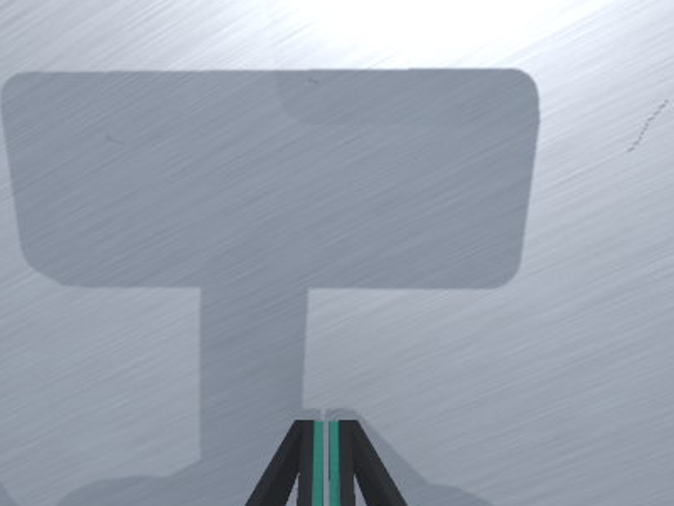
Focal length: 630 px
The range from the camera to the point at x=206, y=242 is 97 mm.
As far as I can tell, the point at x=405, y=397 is 106 mm from the camera.
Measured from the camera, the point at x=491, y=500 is 114 mm away.
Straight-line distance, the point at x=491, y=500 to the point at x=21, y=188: 96 mm.
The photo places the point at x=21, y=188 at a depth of 95 mm.
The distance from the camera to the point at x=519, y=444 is 109 mm.
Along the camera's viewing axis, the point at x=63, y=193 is 95 mm out.
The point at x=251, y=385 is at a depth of 106 mm.
